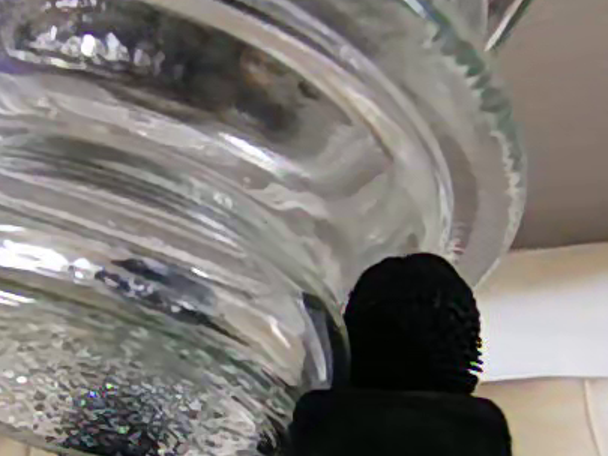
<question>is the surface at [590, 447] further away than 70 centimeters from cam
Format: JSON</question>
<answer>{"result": false}</answer>
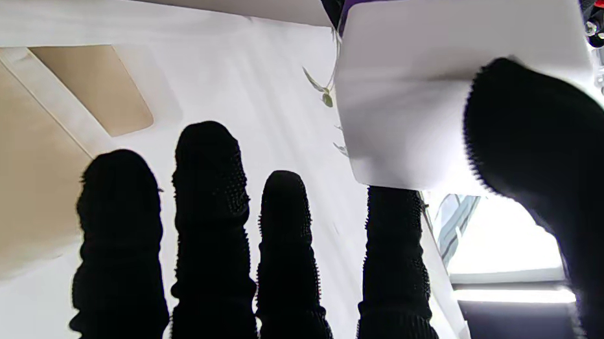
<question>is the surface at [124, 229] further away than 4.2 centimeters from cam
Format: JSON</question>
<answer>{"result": true}</answer>
